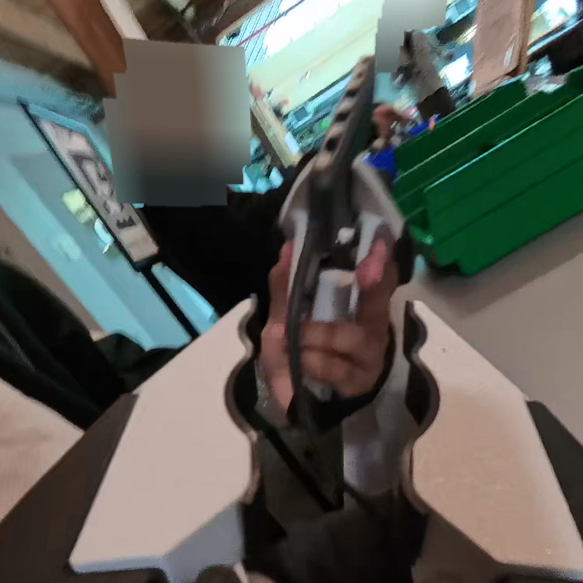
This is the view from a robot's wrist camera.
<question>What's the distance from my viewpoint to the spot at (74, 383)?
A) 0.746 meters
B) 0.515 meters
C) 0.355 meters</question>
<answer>C</answer>
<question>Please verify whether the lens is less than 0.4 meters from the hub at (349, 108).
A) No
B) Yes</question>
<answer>B</answer>
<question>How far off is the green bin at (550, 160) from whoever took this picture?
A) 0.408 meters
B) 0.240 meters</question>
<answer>A</answer>
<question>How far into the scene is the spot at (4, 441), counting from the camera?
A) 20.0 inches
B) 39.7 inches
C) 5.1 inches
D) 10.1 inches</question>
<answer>D</answer>
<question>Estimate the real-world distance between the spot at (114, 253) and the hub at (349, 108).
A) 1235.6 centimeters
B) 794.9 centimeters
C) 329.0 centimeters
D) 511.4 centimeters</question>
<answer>D</answer>
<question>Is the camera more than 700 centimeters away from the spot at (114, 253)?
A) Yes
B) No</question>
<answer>B</answer>
